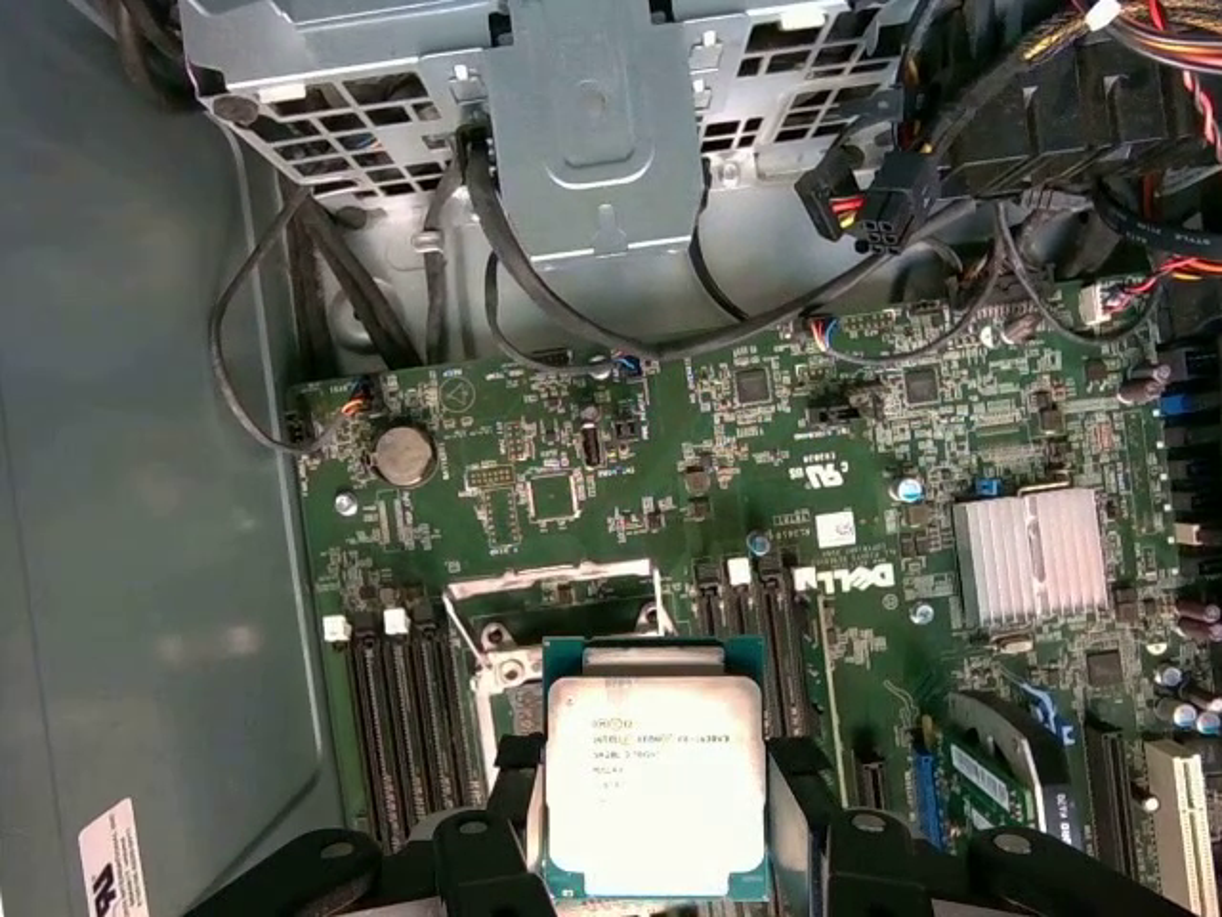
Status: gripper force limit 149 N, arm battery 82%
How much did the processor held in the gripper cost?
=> The photo doesn't show what the processor cost, so I can't tell.
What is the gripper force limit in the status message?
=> 149 N
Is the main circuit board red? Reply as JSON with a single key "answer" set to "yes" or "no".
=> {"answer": "no"}
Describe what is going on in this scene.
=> A black gripper is holding a processor above a green circuit board inside an open computer case. Memory slots, a silver finned block and many small parts are on the board. Dark cables run across the top, near a grey metal structure with square openings.
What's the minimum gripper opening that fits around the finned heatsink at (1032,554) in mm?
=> Approximately 48 mm
